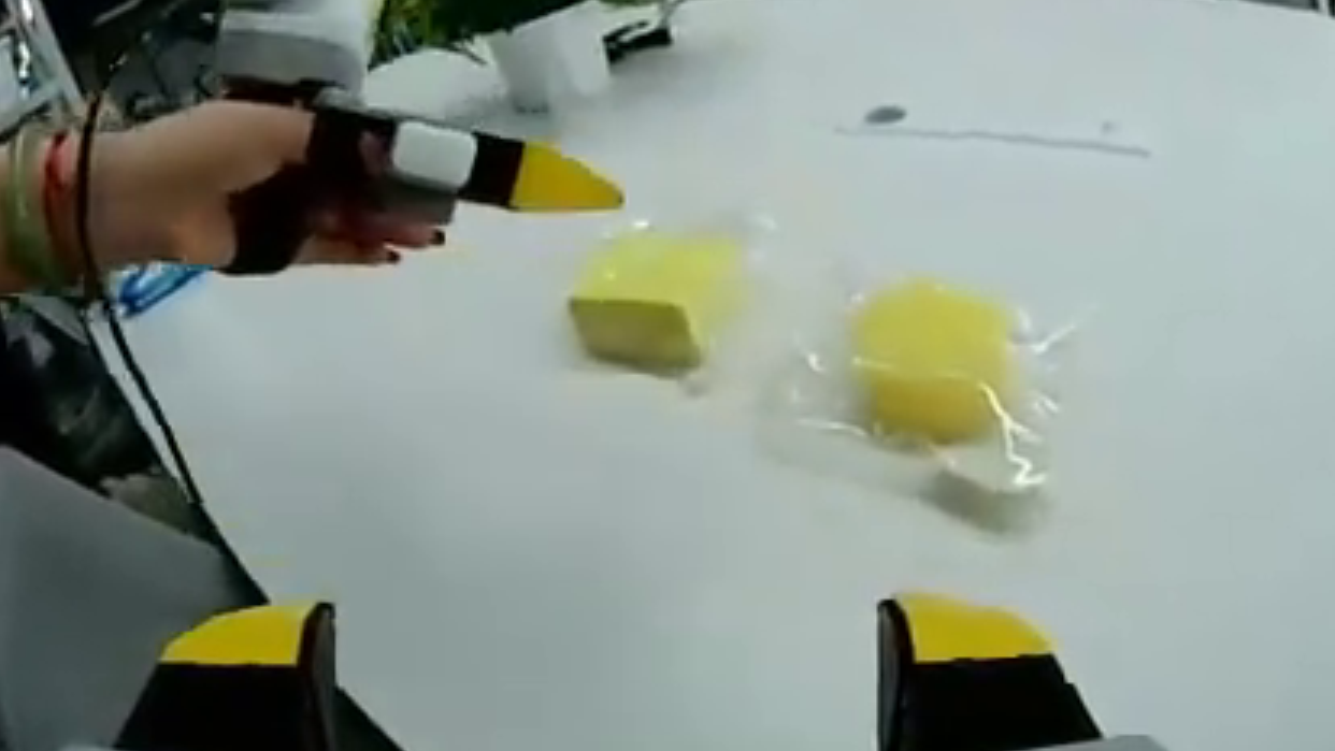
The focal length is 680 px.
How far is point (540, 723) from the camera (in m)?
0.238
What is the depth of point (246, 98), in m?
0.246
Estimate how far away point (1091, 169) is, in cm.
41.0
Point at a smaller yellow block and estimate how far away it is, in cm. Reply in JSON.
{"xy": [652, 298], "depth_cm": 38.3}
